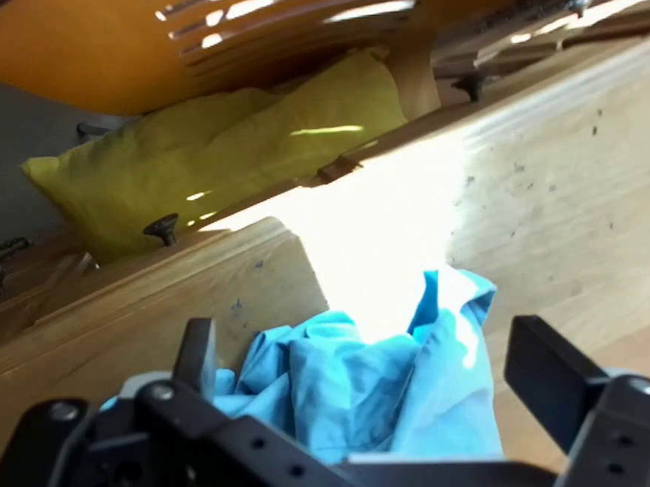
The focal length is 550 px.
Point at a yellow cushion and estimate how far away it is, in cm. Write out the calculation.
Location: (227, 144)
Edge pixels: (63, 214), (395, 90)
Size in pixels = sqrt((395 - 63)**2 + (214 - 90)**2) = 354 px
Physical size ~ 38.2 cm
Depth = focal length * physical size / size in pixels = 550 * 38.2 / 354 = 59.4 cm
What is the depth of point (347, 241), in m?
0.36
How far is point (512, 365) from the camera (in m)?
0.16
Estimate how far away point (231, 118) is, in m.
0.60
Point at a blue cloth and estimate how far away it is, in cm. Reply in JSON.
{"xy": [393, 395], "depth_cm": 31.5}
